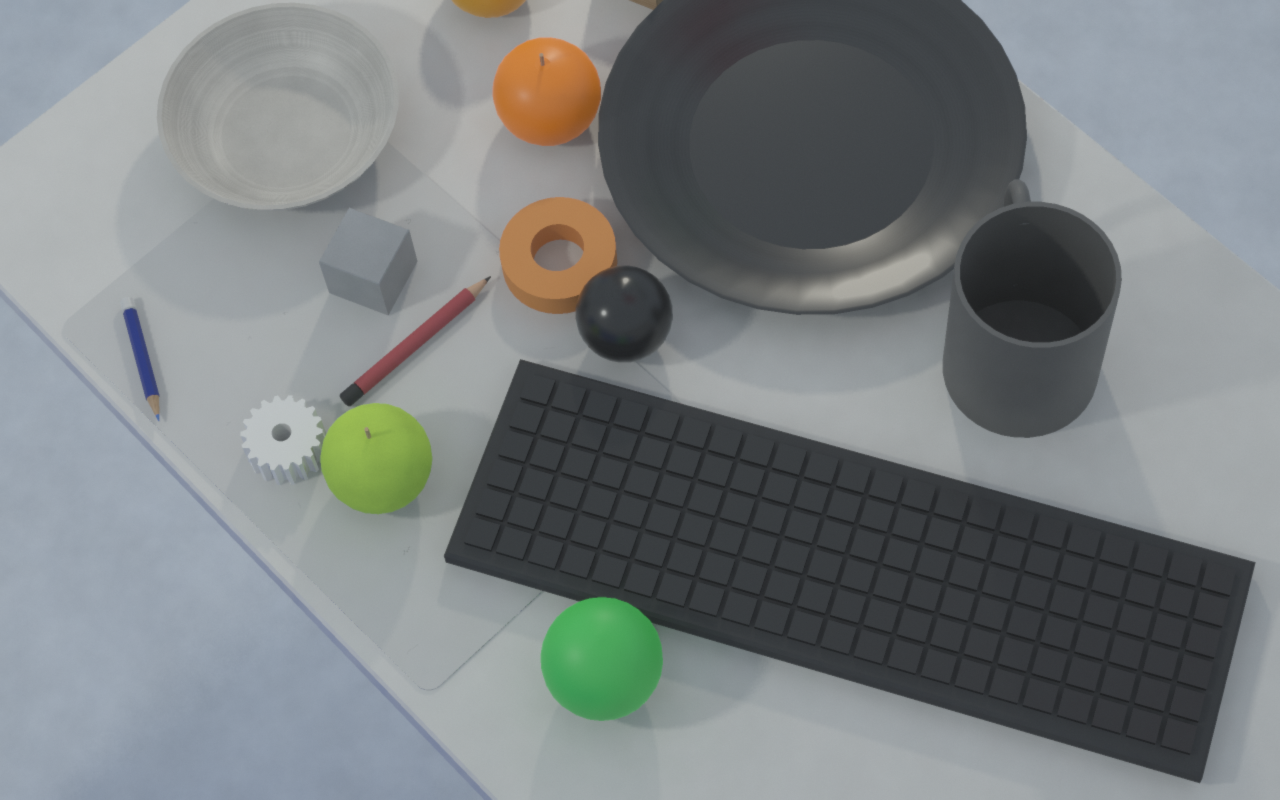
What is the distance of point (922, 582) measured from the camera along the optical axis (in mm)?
1426

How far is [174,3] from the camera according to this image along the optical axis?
2.719 meters

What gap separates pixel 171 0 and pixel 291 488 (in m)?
1.353

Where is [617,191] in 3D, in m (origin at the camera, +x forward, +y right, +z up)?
(1.539, -0.013, 0.125)

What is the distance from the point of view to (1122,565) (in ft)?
4.674

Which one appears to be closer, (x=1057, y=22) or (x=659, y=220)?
(x=659, y=220)

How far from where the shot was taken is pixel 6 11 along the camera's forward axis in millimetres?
2725

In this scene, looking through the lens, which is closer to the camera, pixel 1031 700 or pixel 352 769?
pixel 1031 700

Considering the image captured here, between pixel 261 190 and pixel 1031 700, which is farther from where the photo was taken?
pixel 261 190

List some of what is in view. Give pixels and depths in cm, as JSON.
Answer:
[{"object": "ball", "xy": [624, 314], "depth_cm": 146.6}, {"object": "bowl", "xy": [277, 106], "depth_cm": 159.8}]

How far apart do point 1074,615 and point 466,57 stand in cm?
52.1

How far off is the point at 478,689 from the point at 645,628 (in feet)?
0.362

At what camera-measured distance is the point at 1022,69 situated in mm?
2631

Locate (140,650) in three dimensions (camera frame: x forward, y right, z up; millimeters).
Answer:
(2402, -466, -234)

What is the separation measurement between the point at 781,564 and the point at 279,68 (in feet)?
1.509

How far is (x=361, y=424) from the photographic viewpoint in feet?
4.725

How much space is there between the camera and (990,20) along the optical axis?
104.68 inches

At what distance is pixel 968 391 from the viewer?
146.0cm
